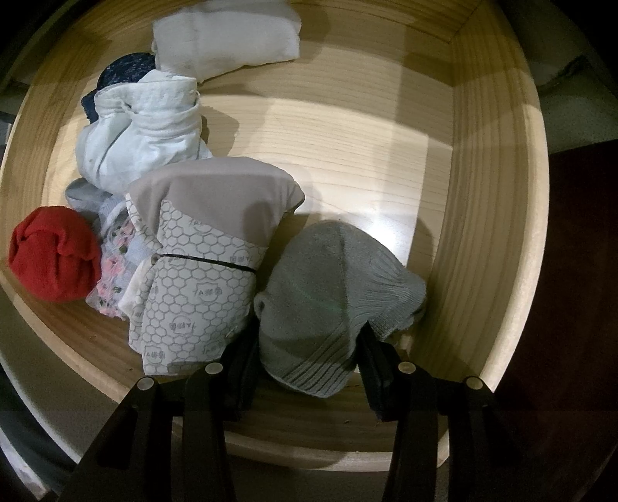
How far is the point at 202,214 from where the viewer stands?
0.303 feet

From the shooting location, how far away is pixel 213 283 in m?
0.094

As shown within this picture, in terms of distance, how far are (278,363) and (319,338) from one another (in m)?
0.021

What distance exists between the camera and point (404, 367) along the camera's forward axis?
7.7cm

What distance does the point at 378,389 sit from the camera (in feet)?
0.235

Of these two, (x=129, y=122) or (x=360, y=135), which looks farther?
(x=360, y=135)

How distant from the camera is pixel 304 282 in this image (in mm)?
99

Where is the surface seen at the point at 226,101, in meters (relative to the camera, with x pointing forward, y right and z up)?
(0.124, -0.053, 0.106)

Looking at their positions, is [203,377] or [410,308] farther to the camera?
[410,308]

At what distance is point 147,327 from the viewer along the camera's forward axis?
0.287ft

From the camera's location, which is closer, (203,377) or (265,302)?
(203,377)

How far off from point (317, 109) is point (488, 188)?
0.107 m

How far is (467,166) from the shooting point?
10.3 centimetres

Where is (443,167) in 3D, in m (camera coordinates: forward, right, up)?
(0.127, 0.087, 0.061)

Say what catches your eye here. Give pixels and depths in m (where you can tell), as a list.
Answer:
- red roll [50,251]
- crumpled pale blue garment [143,128]: 0.086 m
- wooden drawer [348,155]: 0.129 m
- grey knitted roll [328,278]: 0.098 m

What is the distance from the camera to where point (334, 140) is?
12.8 cm

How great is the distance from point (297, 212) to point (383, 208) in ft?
0.165

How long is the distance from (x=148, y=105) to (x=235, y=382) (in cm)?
13.1
